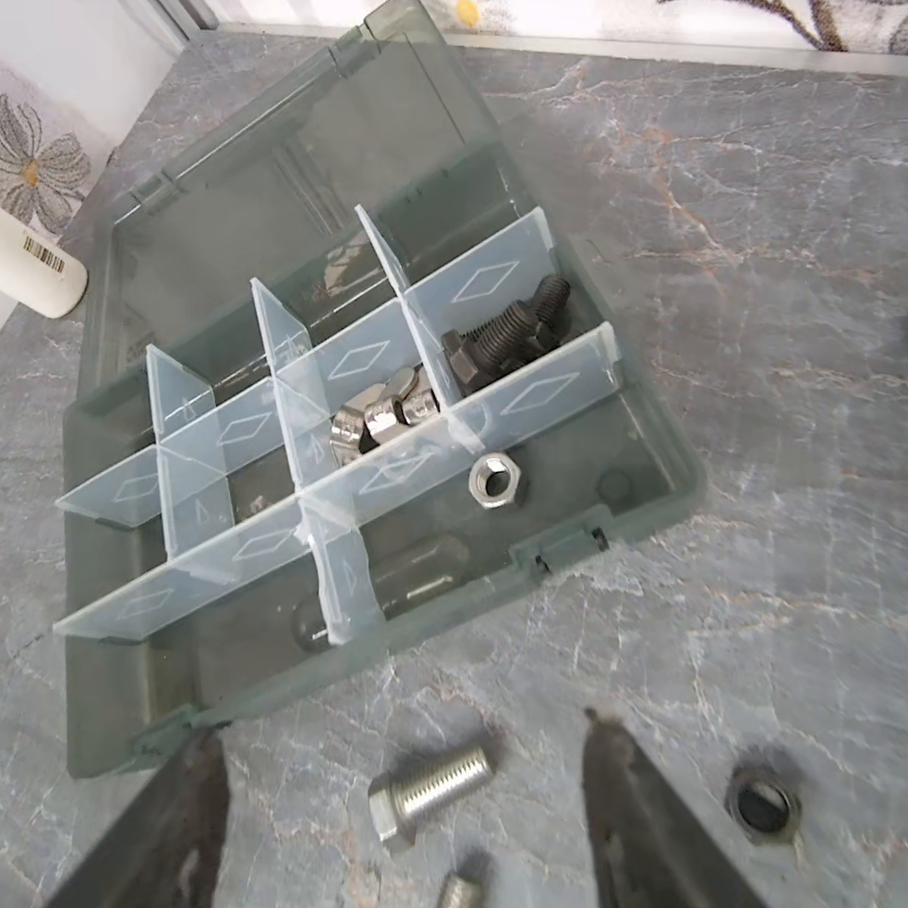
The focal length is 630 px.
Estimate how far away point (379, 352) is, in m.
0.317
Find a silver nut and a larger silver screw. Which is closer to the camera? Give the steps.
Silver nut: pixel (498, 470), depth ≈ 29.4 cm
Larger silver screw: pixel (405, 798), depth ≈ 24.9 cm
Depths: 24.9 < 29.4
Closer to the camera: larger silver screw
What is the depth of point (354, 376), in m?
0.324
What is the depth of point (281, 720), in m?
0.301
